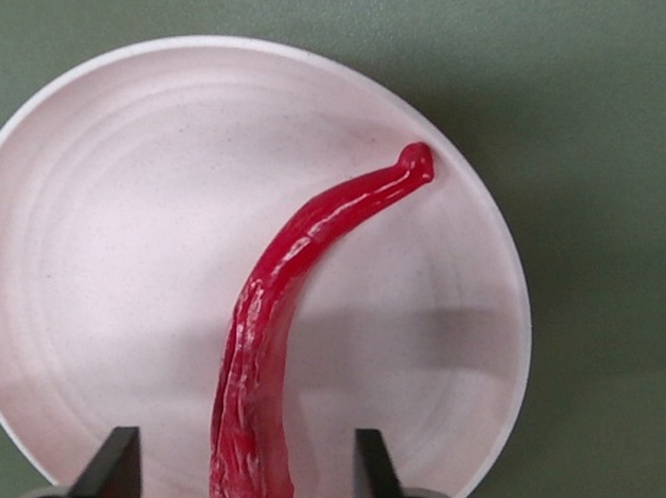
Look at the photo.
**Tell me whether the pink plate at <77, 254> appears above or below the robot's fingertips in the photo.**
The pink plate at <77, 254> appears above the robot's fingertips in the photo.

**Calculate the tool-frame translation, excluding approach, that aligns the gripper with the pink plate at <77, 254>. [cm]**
Shift 6.3 cm left and 5.5 cm up.

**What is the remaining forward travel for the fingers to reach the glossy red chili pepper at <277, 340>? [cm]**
Still 2.9 cm.

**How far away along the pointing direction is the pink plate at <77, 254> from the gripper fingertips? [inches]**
1.6 in or so.

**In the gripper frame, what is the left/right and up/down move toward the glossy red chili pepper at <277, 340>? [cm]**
Shift 0.9 cm right and 2.7 cm up.

